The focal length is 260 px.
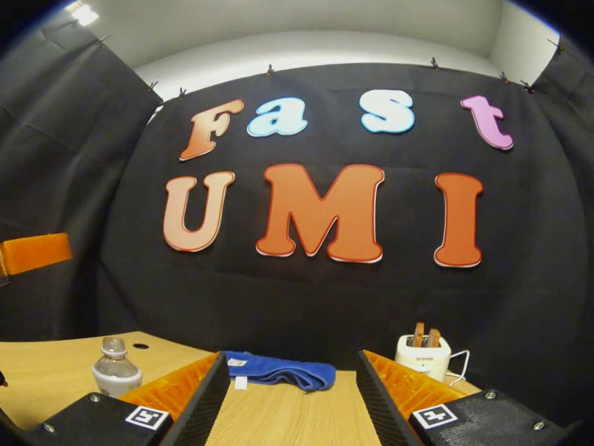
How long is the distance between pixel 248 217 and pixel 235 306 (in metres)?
0.318

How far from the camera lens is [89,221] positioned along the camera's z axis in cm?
78.8

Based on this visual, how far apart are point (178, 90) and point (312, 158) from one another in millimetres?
1222

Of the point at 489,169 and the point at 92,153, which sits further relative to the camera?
the point at 92,153

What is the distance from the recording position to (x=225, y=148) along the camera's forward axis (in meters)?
0.906

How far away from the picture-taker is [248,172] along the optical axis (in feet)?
2.734

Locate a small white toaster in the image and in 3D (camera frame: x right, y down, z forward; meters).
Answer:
(424,352), at (0.252, 0.278, 0.378)

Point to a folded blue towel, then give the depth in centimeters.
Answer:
(279, 371), 52.4 centimeters

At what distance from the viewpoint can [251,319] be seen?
68.7cm

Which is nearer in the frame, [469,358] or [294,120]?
[469,358]

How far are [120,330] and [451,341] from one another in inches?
46.99

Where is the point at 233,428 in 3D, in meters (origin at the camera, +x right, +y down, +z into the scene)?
(-0.109, 0.397, 0.278)

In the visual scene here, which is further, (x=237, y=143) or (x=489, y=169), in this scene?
(x=237, y=143)

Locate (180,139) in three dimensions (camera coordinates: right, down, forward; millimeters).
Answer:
(-521, -444, 997)

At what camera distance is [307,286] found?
26.59 inches

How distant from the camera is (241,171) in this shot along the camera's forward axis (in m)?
0.842

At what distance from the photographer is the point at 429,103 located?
768mm

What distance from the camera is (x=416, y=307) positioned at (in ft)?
1.910

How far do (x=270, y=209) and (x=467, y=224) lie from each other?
0.589 m
